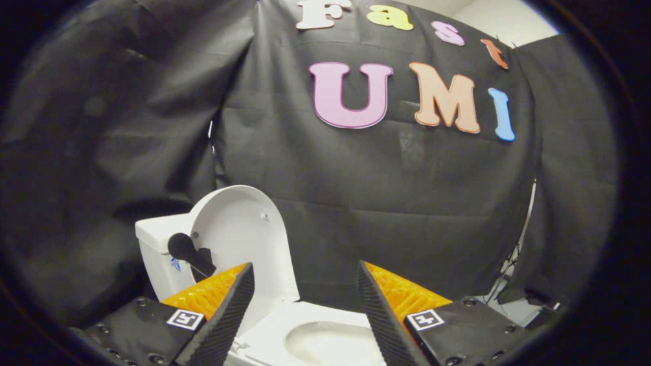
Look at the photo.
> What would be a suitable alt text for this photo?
A two-fingered gripper faces a white toilet with its lid up, in front of black cloth decorated with colourful letters.
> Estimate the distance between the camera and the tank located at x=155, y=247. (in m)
Looks like 0.241 metres.
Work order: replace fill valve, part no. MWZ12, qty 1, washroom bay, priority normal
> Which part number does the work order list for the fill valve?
The part number listed is MWZ12.
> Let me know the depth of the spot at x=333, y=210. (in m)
0.738 metres or so.
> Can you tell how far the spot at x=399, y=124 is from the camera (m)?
Approximately 0.713 metres.
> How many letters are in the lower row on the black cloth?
Three letters
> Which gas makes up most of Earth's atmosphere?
Nitrogen
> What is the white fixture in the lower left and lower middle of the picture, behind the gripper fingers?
It is a toilet.
